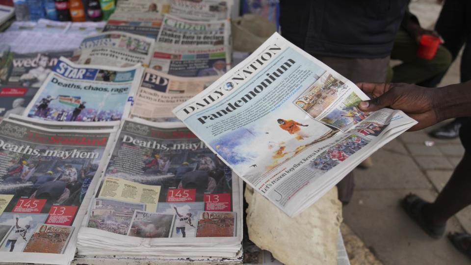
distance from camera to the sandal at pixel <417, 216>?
1.93 metres.
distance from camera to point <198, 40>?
2.04 metres.
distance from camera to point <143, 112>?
1.65 metres.
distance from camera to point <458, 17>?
2.23 metres.
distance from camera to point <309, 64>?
1.33 metres.
